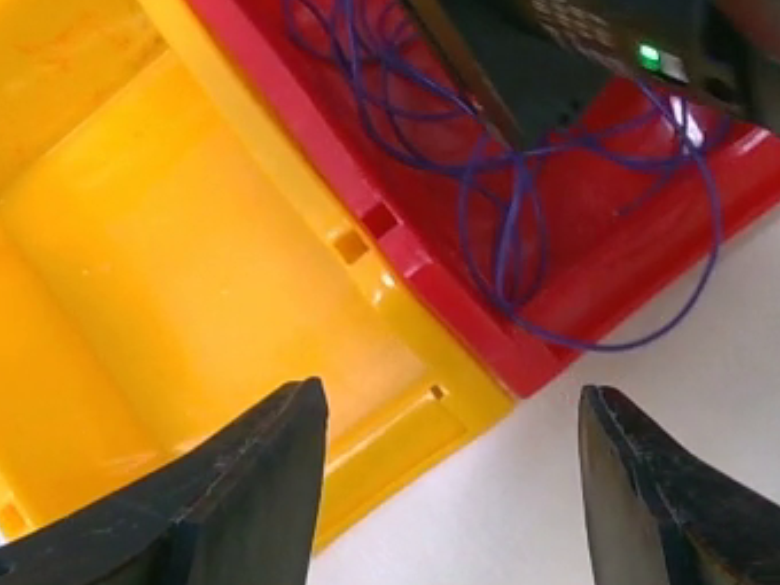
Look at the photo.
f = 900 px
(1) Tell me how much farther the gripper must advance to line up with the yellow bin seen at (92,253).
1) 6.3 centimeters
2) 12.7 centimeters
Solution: 2
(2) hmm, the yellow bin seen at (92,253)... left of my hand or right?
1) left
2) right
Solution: 1
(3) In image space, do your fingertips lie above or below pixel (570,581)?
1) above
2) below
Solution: 1
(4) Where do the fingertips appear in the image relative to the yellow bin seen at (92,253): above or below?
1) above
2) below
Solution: 2
